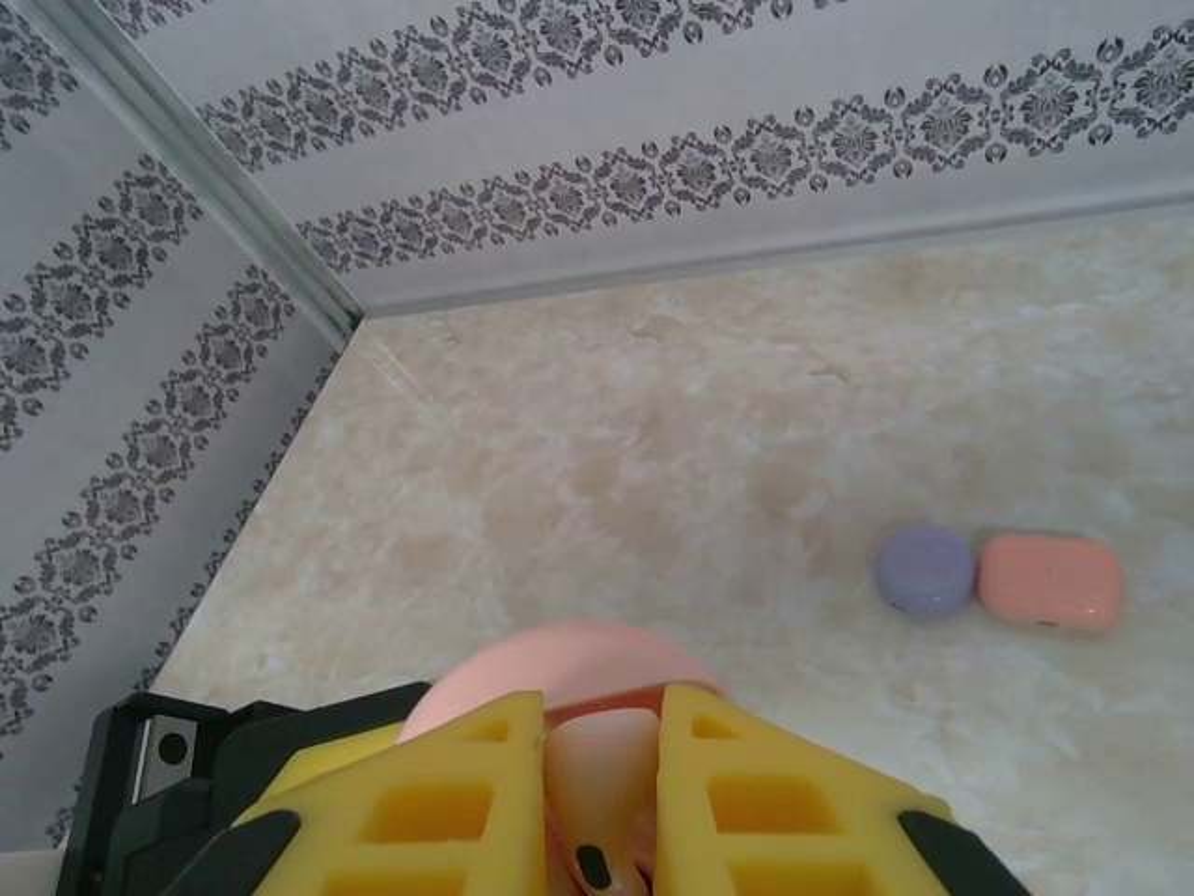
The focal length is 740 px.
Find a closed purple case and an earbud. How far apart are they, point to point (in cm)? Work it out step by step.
Closed purple case: pixel (926, 568), depth: about 37.7 cm
Earbud: pixel (607, 775), depth: about 8.9 cm
Offset in the image plane: about 17.0 cm
Depth offset = 37.7 - 8.9 = 28.8 cm
Distance = sqrt(offset in the image plane^2 + depth offset^2) = sqrt(17.0^2 + 28.8^2) = 33.4 cm
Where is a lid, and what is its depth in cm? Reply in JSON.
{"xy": [560, 663], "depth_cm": 9.8}
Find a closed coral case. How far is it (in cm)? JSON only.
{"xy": [1049, 579], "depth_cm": 35.0}
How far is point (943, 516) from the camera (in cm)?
41.1
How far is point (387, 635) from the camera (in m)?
0.525
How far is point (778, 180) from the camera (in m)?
0.564
